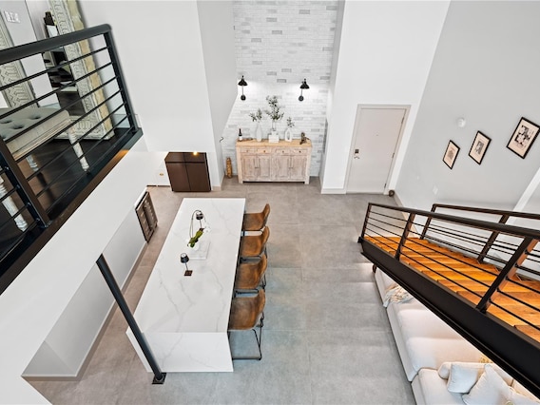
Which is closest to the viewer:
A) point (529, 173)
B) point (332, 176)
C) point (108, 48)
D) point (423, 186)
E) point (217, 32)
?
point (108, 48)

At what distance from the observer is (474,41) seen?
3825mm

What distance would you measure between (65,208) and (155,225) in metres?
3.83

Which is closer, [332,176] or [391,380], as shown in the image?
[391,380]

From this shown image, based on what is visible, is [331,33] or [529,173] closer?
[529,173]

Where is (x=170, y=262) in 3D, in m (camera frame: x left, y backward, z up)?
(1.29, -3.79, -0.79)

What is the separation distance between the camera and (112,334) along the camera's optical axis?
12.9 feet

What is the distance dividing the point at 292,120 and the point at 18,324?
580cm

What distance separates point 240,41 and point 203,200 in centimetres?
319

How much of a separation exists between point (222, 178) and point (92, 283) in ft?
12.4

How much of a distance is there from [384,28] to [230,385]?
570 centimetres

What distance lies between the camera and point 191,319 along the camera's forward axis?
10.2 feet

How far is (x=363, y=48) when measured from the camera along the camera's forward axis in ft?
15.9

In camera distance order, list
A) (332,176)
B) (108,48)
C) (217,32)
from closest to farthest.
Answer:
(108,48), (217,32), (332,176)

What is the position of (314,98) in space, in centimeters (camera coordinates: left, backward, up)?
(-96, -614, 224)

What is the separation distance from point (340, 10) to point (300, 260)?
4333mm

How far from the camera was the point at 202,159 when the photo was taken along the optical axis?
6.10 m

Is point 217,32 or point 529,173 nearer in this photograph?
point 529,173

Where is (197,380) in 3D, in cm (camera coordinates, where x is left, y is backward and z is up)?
(86, -345, -212)

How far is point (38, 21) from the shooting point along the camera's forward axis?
2981 millimetres

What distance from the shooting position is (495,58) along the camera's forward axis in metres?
3.47

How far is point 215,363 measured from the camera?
3.38 meters

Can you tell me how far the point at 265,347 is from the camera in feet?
12.2
